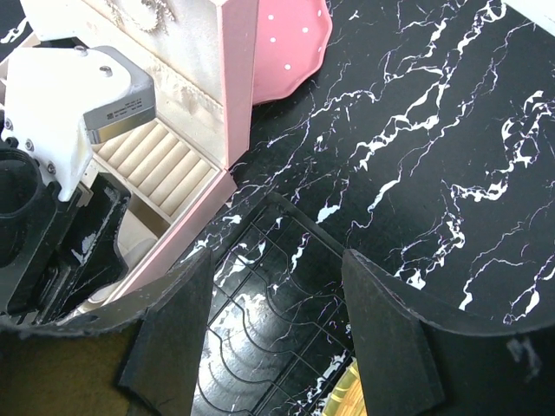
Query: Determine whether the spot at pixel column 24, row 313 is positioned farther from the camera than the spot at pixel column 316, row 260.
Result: No
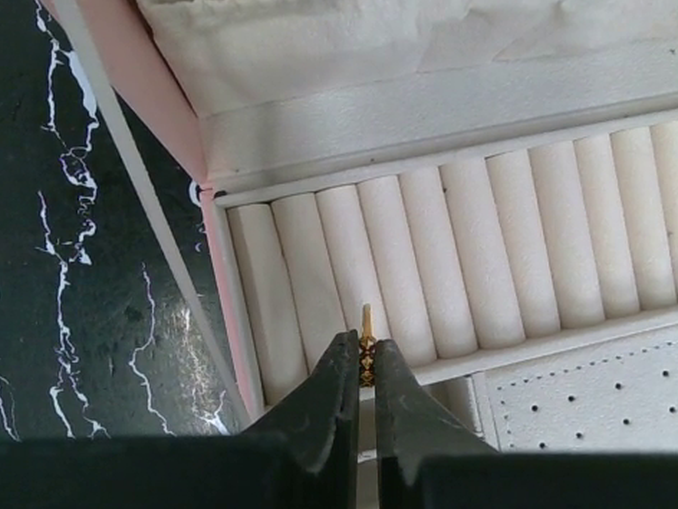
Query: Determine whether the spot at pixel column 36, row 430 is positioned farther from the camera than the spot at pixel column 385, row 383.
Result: Yes
